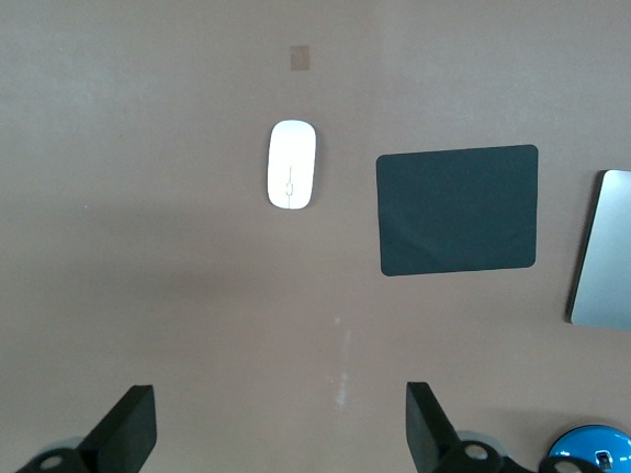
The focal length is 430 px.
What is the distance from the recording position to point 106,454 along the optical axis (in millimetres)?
116

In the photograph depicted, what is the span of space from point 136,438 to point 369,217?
0.457 meters

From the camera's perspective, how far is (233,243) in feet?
1.887

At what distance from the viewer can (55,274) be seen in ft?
1.933

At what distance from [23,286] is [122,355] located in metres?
0.169

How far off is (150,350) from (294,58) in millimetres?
448

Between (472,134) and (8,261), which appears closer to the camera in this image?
(472,134)

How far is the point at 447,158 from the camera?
54.6cm

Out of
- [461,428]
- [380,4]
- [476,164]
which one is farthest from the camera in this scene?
[461,428]

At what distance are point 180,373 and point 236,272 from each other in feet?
0.580

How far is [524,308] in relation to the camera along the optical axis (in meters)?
0.585

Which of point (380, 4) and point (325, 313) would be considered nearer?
point (380, 4)

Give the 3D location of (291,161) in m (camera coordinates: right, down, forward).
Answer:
(-0.031, -0.095, 0.541)

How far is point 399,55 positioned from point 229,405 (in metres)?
0.536

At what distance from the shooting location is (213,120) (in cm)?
54.3

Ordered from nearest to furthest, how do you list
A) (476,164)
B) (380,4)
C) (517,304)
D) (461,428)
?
(380,4)
(476,164)
(517,304)
(461,428)

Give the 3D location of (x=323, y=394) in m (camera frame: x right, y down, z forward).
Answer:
(0.011, 0.229, 0.618)

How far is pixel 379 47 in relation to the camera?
20.50 inches

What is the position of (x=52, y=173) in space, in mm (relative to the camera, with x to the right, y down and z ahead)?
(-354, -84, 561)

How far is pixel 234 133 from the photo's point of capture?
0.546 meters

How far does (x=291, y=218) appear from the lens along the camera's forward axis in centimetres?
56.7

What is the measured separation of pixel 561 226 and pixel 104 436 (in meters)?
0.589

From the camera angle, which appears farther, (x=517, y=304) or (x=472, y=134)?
(x=517, y=304)
